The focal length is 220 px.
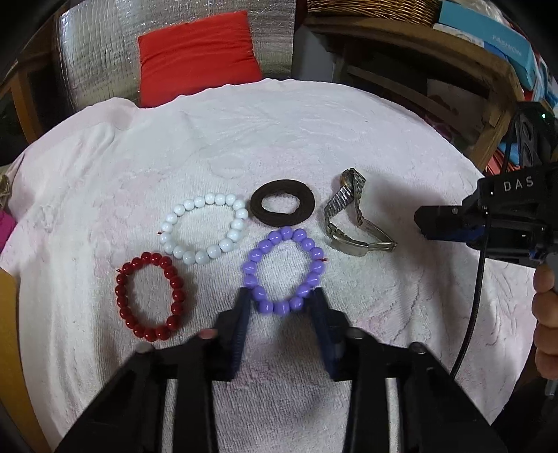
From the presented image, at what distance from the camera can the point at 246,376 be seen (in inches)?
3.89

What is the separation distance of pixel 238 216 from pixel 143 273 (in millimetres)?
84

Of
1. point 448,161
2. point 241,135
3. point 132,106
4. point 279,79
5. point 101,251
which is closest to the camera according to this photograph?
point 101,251

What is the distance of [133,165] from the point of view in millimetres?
214

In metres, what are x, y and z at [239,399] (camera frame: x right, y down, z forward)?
(-0.021, 0.087, 0.091)

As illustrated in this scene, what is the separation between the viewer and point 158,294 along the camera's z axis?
0.12m

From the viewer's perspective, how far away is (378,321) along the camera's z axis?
118 millimetres

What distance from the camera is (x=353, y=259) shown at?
0.473ft

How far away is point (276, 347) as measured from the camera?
109 mm

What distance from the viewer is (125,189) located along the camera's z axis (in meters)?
0.18

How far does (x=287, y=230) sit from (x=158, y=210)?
0.11 meters

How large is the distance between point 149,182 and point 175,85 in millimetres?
512

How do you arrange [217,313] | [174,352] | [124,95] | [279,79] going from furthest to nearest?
[279,79] > [124,95] > [217,313] > [174,352]

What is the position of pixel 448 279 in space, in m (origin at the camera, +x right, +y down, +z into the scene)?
(0.141, 0.034, 0.135)

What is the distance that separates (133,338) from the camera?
10.5cm

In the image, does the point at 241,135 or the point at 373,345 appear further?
the point at 241,135

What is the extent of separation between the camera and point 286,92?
38.7cm

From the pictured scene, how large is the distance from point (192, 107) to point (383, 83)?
29.14 inches

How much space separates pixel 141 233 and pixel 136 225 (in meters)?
0.01

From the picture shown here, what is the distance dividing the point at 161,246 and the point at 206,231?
3.7 cm

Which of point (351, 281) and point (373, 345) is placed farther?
point (351, 281)

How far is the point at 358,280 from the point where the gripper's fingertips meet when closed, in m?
0.06

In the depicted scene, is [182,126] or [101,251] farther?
[182,126]

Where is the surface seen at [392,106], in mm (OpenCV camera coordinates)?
(286, -333, 402)

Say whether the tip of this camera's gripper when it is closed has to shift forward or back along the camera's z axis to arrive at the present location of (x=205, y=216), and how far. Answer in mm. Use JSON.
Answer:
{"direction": "forward", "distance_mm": 30}

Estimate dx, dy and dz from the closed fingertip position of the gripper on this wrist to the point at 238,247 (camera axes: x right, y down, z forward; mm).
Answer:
(-27, -29, 16)

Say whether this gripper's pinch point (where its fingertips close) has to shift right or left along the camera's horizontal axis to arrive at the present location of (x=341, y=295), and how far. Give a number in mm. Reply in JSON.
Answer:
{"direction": "right", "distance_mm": 40}
